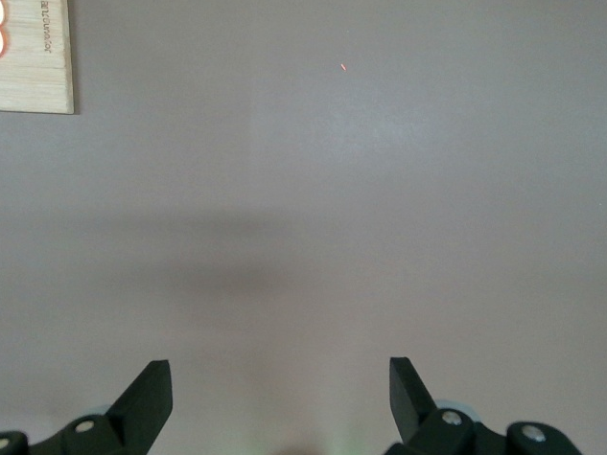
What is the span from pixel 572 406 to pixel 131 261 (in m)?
0.831

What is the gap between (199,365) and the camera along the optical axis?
2.145ft

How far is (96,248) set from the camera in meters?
0.616

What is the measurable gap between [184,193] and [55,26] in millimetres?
299

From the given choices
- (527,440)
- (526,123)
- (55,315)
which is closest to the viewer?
(527,440)

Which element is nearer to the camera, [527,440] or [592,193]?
[527,440]

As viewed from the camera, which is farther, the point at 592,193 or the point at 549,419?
the point at 549,419

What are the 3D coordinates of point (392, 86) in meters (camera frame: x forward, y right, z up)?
(0.574, 0.138, 0.219)

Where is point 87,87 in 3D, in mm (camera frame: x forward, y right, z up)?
(571, -334, 216)

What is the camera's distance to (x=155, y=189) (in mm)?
600

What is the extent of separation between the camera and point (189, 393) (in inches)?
26.12

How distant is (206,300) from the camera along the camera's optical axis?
0.633 m

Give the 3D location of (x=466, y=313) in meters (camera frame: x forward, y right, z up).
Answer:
(0.640, 0.283, -0.150)

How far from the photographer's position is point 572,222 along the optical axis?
0.612 metres

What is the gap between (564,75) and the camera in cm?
57.2

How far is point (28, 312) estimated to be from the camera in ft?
2.083

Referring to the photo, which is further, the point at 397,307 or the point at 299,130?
the point at 397,307

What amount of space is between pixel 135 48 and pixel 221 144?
190 mm

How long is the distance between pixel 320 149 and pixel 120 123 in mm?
318

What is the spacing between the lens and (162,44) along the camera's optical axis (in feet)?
1.843

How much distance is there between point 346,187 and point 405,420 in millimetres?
492

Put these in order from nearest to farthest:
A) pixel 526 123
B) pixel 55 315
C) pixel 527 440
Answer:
1. pixel 527 440
2. pixel 526 123
3. pixel 55 315

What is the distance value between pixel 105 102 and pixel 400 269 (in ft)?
1.782
